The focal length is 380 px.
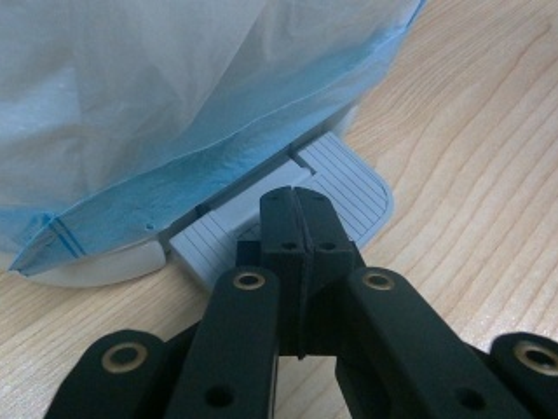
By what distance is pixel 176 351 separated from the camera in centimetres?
6.0

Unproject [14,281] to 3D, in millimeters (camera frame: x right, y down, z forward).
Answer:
(-84, 23, 115)

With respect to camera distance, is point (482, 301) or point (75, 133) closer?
point (75, 133)

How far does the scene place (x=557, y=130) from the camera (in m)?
0.17

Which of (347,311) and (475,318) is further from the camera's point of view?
(475,318)

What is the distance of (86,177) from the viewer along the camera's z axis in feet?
0.20

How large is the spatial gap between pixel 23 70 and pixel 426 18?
224 millimetres

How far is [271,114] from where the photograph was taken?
3.42 inches

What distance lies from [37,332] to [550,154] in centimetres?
19.6

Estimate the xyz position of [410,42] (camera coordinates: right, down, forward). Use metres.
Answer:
(0.068, -0.087, 0.200)

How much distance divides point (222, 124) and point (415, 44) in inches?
6.42

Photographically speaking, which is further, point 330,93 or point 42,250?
point 330,93

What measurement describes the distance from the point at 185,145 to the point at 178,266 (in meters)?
0.06

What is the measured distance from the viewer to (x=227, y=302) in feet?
0.21

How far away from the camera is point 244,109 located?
0.257 feet

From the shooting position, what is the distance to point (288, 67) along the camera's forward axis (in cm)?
7.9

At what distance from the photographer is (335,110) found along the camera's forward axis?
0.361ft
